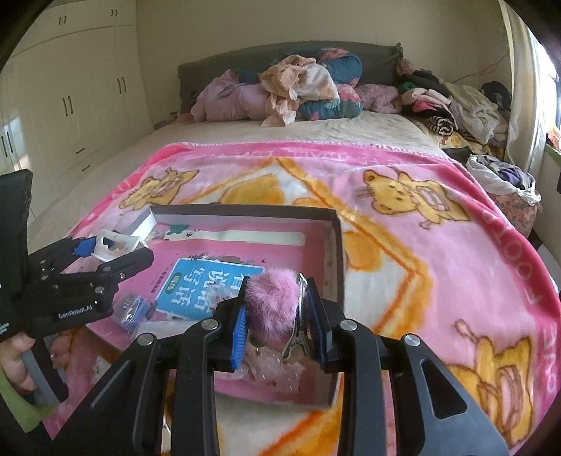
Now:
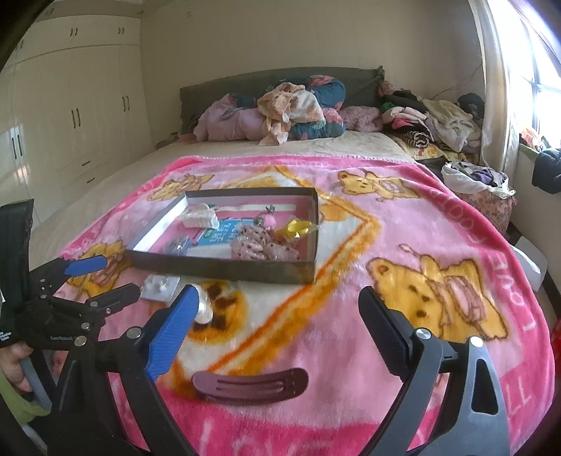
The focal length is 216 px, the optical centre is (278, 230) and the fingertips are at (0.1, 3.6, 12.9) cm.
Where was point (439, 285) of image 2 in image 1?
[490, 389]
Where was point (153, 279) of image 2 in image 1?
[100, 368]
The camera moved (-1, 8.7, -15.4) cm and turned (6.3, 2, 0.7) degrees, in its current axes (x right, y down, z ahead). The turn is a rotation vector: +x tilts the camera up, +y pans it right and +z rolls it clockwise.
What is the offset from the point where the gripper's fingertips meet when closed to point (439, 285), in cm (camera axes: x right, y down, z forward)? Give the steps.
Match in image 1: (490, 389)
Lens distortion: too large to triangulate
Depth ≈ 22.3 cm
Right of the camera ≈ 21.6 cm
Down from the camera ≈ 7.3 cm
Offset = (right, down, depth) - fingertips = (21.6, 7.3, 22.3) - (0.1, 3.6, 12.9) = (21.5, 3.7, 9.4) cm
Between the fingers? no
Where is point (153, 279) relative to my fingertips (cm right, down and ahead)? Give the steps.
Match in image 1: (100, 368)
Lens distortion: too large to triangulate
Depth ≈ 26.0 cm
Right of the camera ≈ -17.5 cm
Down from the camera ≈ 6.9 cm
Offset = (right, down, depth) - fingertips = (-17.5, 6.9, 26.0) - (0.1, 3.6, 12.9) = (-17.6, 3.3, 13.1) cm
Between the fingers? no
